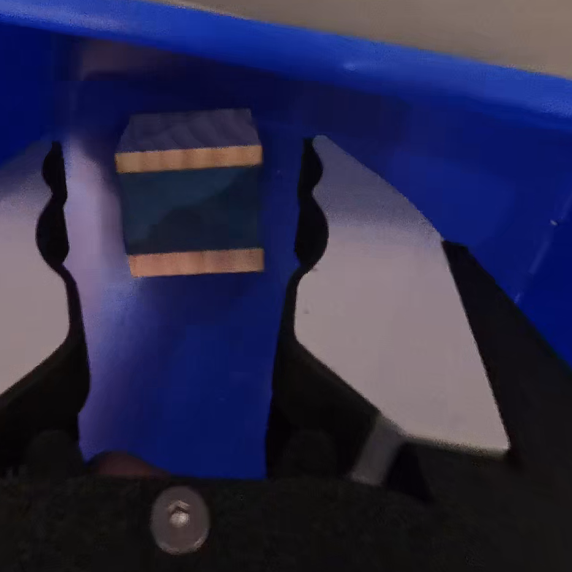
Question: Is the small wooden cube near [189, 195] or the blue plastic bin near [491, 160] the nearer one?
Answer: small wooden cube

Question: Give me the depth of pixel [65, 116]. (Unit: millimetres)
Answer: 148

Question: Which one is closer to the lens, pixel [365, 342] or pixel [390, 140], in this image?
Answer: pixel [365, 342]

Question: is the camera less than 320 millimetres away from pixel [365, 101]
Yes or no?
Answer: Yes

